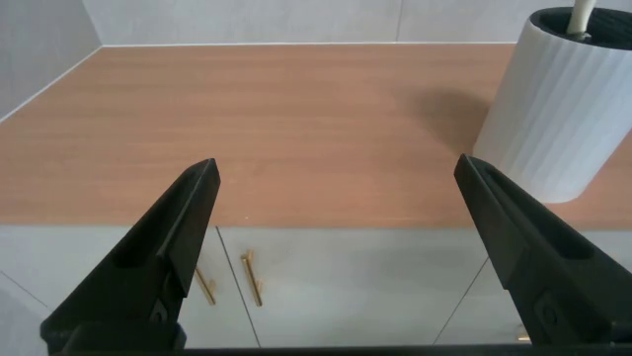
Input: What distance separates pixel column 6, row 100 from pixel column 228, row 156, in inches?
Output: Roughly 18.9 in.
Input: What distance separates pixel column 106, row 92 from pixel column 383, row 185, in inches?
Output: Roughly 23.3 in.
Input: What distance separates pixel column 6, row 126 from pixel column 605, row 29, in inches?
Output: Roughly 35.3 in.
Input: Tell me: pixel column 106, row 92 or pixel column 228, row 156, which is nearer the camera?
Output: Pixel column 228, row 156 sits closer.
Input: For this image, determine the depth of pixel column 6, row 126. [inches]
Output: Approximately 22.2 in.
